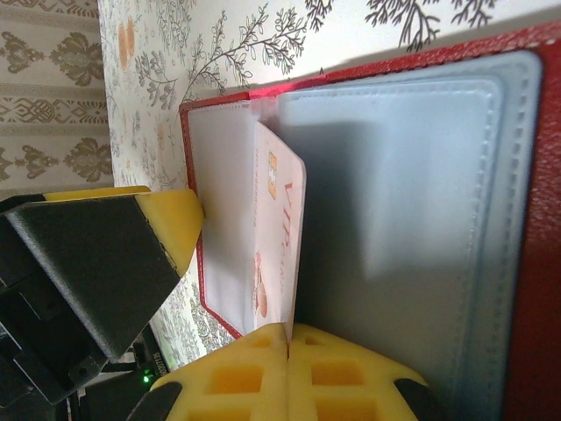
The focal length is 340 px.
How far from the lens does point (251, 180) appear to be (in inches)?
4.93

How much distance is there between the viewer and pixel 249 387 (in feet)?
0.237

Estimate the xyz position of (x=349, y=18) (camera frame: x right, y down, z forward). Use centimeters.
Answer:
(1.5, -4.4, 7.9)

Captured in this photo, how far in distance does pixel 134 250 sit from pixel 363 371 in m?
0.087

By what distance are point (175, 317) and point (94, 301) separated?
16.2 centimetres

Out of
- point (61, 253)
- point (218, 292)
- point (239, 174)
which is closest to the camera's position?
point (61, 253)

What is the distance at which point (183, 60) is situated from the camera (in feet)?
0.578

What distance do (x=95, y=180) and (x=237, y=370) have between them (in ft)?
1.797

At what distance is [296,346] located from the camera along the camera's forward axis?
7.6 centimetres

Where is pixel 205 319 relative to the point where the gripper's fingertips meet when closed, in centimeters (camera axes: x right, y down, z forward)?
(-4.7, 2.9, 10.8)

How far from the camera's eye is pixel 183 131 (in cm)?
17.8

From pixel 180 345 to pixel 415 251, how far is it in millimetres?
241

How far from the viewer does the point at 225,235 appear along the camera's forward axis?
0.153m

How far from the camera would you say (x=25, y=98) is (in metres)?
0.452

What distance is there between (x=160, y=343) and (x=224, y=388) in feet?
0.970

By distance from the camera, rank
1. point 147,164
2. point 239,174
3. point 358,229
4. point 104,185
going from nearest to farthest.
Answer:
point 358,229 < point 239,174 < point 147,164 < point 104,185

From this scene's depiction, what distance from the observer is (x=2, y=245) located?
0.333ft

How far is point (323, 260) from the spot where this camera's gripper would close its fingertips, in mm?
24

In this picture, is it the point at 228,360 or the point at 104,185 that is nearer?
the point at 228,360

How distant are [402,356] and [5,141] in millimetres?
565

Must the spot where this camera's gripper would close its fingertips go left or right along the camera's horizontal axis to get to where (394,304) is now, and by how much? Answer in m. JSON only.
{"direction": "right", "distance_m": 0.024}

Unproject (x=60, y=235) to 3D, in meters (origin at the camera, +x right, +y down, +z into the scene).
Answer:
(-0.070, 0.008, 0.106)

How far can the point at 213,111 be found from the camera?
5.72 inches

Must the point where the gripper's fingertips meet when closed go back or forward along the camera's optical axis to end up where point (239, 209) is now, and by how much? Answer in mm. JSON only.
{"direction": "forward", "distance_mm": 43}

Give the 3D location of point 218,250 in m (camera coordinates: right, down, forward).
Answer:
(-0.030, 0.019, 0.161)

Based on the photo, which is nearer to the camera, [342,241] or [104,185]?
[342,241]

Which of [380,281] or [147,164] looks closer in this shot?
[380,281]
